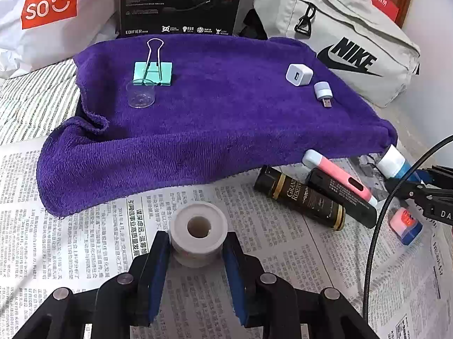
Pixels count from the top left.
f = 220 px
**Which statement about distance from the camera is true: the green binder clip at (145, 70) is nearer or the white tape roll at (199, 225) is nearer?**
the white tape roll is nearer

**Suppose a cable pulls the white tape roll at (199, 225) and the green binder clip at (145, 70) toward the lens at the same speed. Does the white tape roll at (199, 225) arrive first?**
yes

